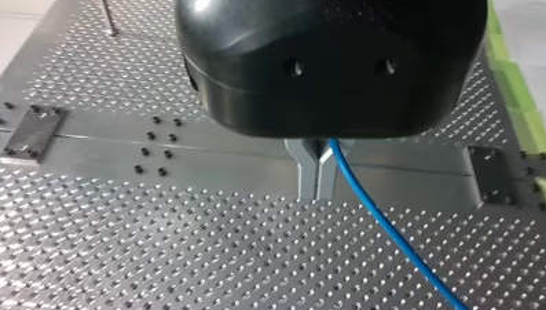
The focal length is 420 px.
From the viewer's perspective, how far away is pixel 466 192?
0.549m

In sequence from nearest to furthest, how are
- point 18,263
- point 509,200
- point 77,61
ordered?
point 18,263 → point 509,200 → point 77,61

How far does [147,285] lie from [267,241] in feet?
0.458

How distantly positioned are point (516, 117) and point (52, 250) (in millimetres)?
670

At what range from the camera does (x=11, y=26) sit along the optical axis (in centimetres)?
182.5

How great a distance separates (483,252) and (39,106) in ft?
2.050

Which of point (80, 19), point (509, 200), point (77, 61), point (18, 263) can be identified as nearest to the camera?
point (18, 263)

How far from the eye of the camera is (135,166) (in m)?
0.552

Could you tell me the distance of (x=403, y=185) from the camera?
1.815ft

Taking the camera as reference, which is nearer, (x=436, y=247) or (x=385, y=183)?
(x=436, y=247)

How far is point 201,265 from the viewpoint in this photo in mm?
471

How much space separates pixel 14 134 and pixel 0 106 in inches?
2.73

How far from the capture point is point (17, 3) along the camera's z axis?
1810 millimetres

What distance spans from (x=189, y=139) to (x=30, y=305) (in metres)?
0.269

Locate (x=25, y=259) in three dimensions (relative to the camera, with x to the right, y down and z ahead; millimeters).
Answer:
(-272, 115, 466)

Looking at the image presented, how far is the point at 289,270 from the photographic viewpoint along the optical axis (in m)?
0.469

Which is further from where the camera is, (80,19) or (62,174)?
(80,19)

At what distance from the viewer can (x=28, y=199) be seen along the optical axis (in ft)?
1.693

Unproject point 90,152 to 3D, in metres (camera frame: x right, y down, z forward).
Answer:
(-0.243, -0.003, 0.567)

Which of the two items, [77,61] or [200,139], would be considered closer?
[200,139]

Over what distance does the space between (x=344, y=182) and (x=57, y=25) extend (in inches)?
22.31

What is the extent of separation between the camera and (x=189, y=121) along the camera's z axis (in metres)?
0.610

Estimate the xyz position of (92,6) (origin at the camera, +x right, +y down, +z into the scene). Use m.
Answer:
(-0.327, -0.270, 0.783)
